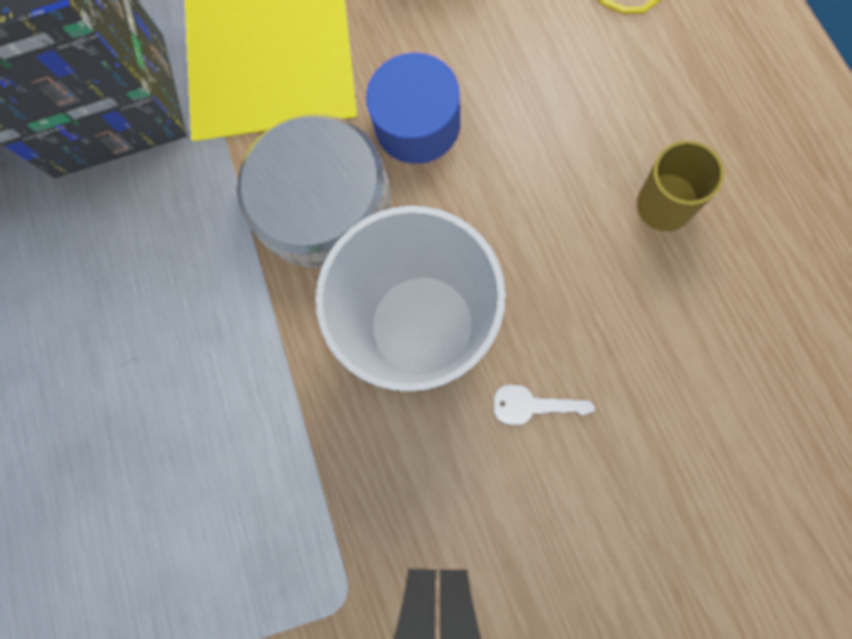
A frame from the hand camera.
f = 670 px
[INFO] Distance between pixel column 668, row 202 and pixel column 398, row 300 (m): 0.156 metres
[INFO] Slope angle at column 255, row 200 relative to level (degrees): 0°
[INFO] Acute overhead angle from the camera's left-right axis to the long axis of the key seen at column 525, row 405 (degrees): 3°
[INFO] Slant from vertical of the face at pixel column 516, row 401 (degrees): 90°
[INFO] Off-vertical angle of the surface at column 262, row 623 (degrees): 90°
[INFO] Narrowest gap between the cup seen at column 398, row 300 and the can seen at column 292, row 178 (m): 0.020 metres
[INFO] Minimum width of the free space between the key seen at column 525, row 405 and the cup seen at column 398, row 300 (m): 0.025 metres
